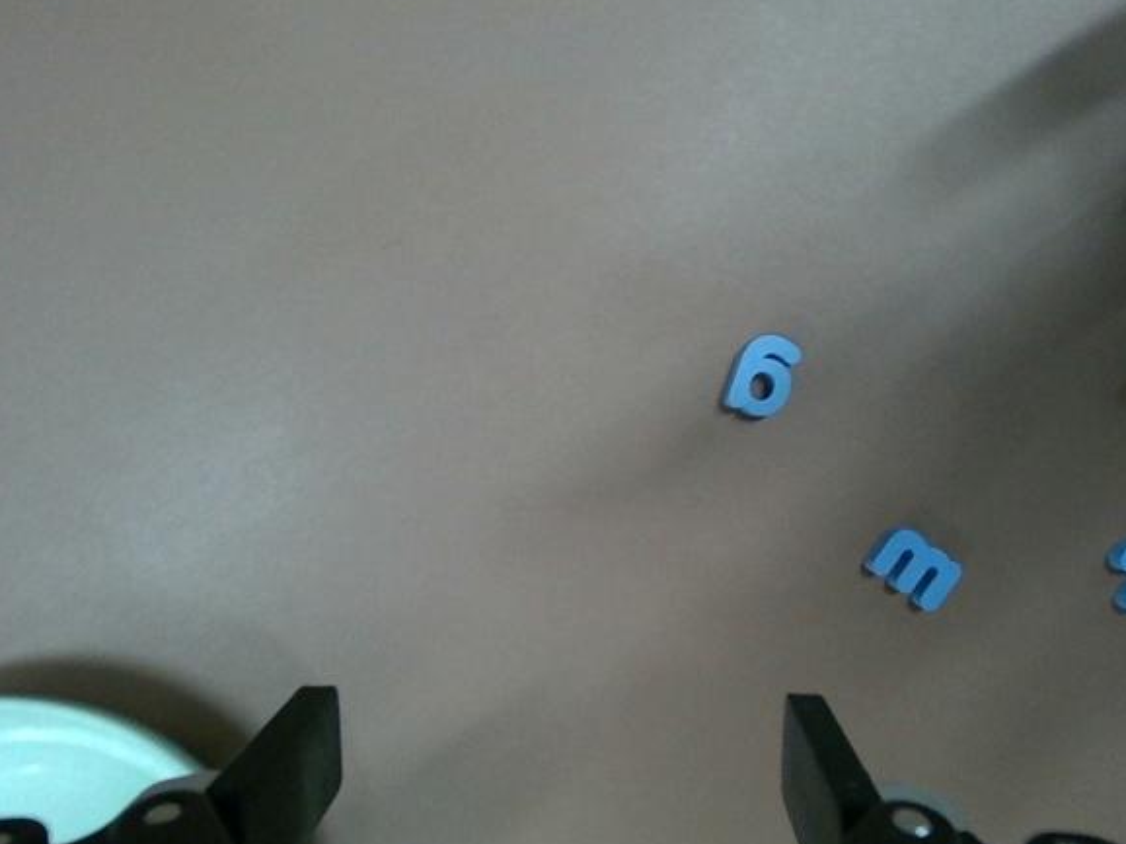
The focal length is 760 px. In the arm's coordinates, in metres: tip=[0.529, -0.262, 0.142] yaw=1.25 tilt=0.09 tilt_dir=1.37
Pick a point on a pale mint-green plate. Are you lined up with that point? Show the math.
Pale mint-green plate: pixel (65, 767)
Going straight down, the gripper lands at: (553, 568)
Gap right in the picture ≈ -0.195 m
Gap up in the picture ≈ -0.072 m
Picture right, in the arm's axes = (cos(yaw), sin(yaw)) = (cos(1.25), sin(1.25)) = (0.315, 0.949)
Picture up, in the arm's axes = (-sin(yaw), cos(yaw)) = (-0.949, 0.315)
Move = gap right * picture right + gap up * picture up = -0.195 * (0.315, 0.949) + (-0.072) * (-0.949, 0.315) = (0.007, -0.208) m
New position = tip + move = (0.529, -0.262) + (0.007, -0.208) = (0.536, -0.470) m
Length of the move = sqrt(0.007^2 + (-0.208)^2) = 0.208 m
Lined up (within 0.02 m)? 0.208 >= 0.02, so no
